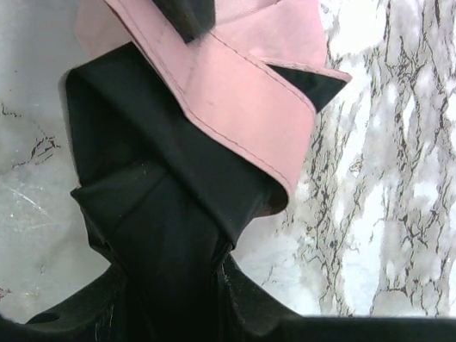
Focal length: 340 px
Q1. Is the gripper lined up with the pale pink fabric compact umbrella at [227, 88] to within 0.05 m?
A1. no

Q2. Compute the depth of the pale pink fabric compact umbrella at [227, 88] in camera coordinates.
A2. around 0.089 m

